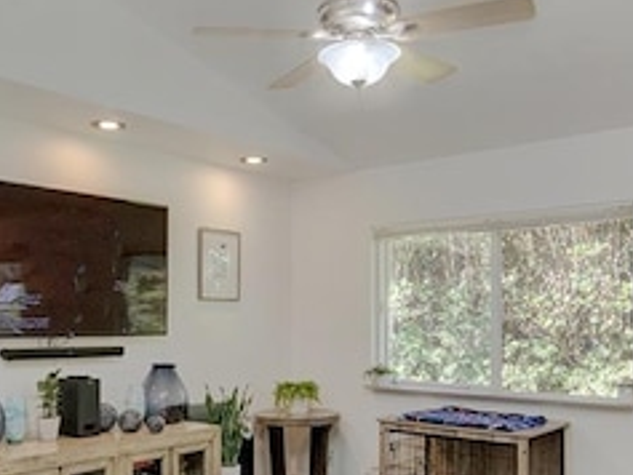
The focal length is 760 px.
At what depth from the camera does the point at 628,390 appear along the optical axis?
430cm

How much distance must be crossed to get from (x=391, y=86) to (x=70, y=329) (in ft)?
7.28

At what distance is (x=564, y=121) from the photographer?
4.45 meters

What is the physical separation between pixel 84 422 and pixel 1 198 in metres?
1.23

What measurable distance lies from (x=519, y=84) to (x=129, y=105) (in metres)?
2.02

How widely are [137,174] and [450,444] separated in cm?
249

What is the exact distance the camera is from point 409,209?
521cm

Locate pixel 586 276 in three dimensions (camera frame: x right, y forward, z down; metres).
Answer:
(1.54, 4.56, 0.25)

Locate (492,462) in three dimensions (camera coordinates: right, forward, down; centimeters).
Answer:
(100, 433, 130)

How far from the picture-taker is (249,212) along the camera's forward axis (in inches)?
212

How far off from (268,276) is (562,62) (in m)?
2.48

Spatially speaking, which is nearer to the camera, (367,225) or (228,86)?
(228,86)

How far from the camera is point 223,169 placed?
5179 millimetres

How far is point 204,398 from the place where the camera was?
15.8 feet

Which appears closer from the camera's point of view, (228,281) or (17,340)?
(17,340)

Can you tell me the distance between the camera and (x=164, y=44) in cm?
414

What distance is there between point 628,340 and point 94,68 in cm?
322

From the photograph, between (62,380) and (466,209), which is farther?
(466,209)

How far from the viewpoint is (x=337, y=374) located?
538cm

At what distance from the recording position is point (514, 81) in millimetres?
4134

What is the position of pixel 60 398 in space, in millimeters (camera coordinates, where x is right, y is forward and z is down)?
(-1354, 3807, 851)
